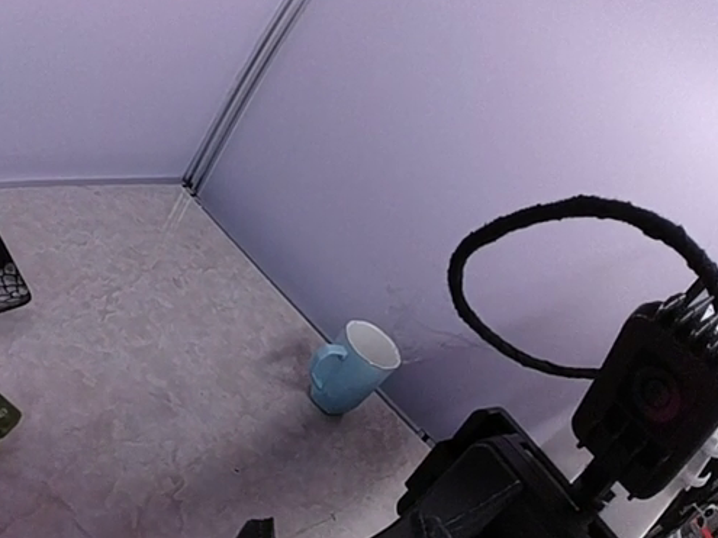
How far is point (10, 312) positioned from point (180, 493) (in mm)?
268

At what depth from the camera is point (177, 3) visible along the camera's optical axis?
2.179 feet

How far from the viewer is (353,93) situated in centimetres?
81.4

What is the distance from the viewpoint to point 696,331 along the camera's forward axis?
102mm

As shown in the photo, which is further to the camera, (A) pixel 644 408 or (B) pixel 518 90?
(B) pixel 518 90

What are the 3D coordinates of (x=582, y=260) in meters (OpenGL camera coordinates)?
(0.314, 0.014, -0.676)

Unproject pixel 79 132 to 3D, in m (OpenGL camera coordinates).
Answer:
(-0.427, 0.213, -0.688)

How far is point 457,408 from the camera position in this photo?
2.587 ft

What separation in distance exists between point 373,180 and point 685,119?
48.6cm

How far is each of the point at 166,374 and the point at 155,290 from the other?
0.474 feet

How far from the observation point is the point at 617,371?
0.120m

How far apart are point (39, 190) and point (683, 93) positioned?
917 mm

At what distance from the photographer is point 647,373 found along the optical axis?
0.112m

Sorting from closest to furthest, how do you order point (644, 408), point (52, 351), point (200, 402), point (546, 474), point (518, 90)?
point (644, 408)
point (546, 474)
point (52, 351)
point (200, 402)
point (518, 90)

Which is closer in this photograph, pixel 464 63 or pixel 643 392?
pixel 643 392

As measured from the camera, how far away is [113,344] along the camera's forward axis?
52.7 cm

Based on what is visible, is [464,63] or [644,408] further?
[464,63]

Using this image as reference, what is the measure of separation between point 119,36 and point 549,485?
2.443 ft

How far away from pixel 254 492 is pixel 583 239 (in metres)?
0.534

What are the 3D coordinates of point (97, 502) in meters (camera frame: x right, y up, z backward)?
(-0.225, -0.202, -0.372)

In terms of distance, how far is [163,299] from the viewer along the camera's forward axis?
2.093ft

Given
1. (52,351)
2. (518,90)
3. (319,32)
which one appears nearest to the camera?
(52,351)

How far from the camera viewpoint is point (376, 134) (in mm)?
803
